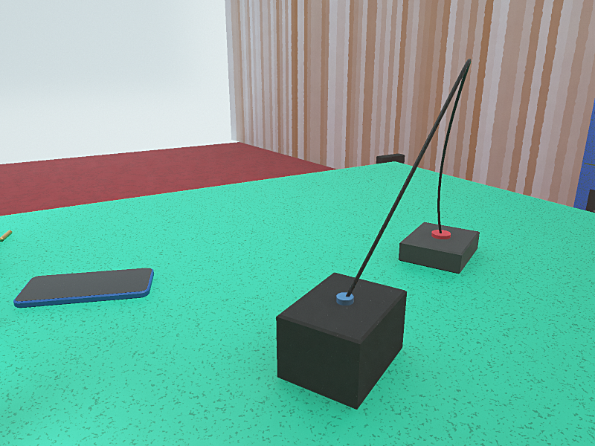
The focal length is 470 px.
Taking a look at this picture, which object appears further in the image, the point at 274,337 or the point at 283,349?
the point at 274,337

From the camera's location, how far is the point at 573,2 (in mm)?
2401

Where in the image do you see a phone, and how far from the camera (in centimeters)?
(85, 288), 56.1 centimeters

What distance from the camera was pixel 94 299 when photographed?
0.543m

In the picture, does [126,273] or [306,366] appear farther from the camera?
[126,273]

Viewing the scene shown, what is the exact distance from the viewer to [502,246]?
2.311ft

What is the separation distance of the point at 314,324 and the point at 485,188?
0.768 metres

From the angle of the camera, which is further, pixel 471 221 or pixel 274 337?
pixel 471 221

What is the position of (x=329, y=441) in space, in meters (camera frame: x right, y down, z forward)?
(0.023, 0.159, 0.346)

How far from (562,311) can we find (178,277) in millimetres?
453

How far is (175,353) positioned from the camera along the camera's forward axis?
44.9cm

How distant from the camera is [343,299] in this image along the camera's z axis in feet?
1.334

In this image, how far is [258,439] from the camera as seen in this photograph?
0.347 metres

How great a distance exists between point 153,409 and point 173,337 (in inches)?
4.05

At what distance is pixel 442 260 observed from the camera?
0.619 m

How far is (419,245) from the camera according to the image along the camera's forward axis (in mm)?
632

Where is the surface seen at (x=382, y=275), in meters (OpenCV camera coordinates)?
(0.110, 0.068, 0.611)

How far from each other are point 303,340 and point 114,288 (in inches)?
11.17
